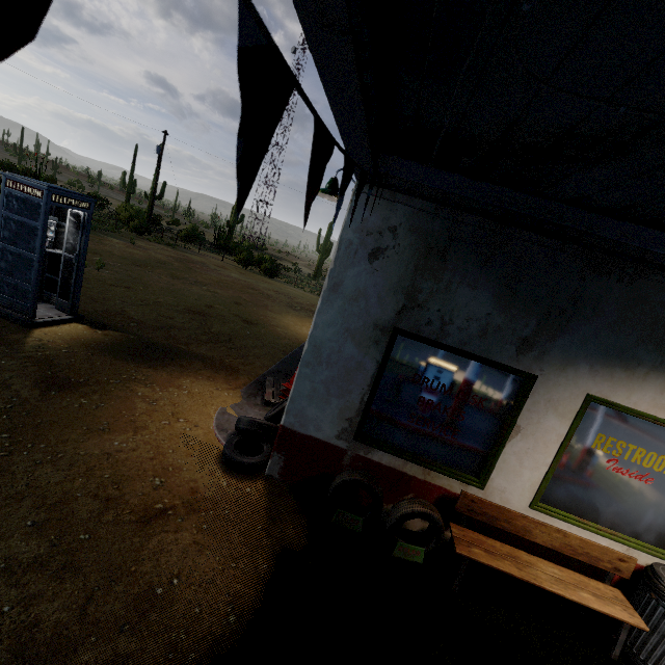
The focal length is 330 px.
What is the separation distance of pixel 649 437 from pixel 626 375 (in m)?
0.82

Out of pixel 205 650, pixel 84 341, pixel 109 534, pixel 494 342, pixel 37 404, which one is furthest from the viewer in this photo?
pixel 84 341

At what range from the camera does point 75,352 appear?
6188mm

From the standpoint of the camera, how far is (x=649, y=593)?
3611 mm

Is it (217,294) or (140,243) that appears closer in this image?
(217,294)

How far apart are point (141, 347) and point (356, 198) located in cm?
679

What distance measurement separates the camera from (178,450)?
179 inches

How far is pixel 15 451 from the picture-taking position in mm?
3705

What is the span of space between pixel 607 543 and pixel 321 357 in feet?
13.5

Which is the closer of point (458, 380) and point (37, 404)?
point (458, 380)

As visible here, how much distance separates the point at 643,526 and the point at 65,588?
236 inches

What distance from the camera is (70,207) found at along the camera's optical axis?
21.3ft

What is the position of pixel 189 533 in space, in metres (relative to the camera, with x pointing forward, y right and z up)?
(3.41, -1.47, -2.06)

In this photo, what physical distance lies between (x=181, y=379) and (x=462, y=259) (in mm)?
5405

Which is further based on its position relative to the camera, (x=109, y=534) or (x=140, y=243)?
(x=140, y=243)

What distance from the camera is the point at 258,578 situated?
320cm

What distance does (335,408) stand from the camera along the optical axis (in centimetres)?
434

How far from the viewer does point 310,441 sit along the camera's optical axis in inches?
176

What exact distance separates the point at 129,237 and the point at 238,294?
46.5 ft

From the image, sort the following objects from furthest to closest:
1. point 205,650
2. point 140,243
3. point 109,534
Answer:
1. point 140,243
2. point 109,534
3. point 205,650

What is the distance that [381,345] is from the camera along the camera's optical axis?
411 centimetres

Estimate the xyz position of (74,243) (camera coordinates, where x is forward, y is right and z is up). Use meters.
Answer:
(6.98, -5.42, 1.87)

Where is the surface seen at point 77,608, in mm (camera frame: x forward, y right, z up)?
(2551, -1957, -2116)
